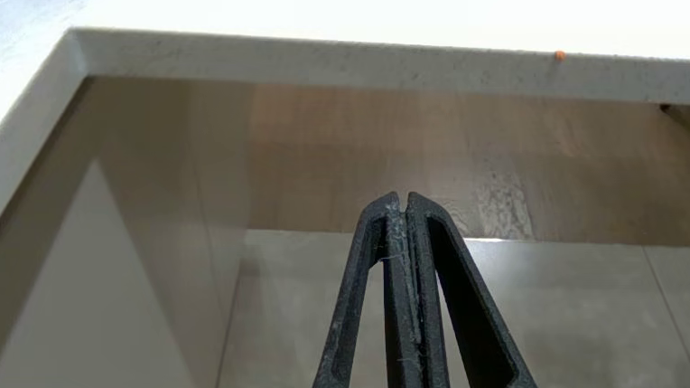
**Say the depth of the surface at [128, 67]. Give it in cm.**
41.3 centimeters

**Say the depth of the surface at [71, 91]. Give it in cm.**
39.9 centimeters

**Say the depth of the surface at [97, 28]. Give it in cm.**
39.4 centimeters

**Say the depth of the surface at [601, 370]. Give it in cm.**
117.7 centimeters

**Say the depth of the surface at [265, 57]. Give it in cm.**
40.2 centimeters

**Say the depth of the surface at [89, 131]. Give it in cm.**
46.9 centimeters

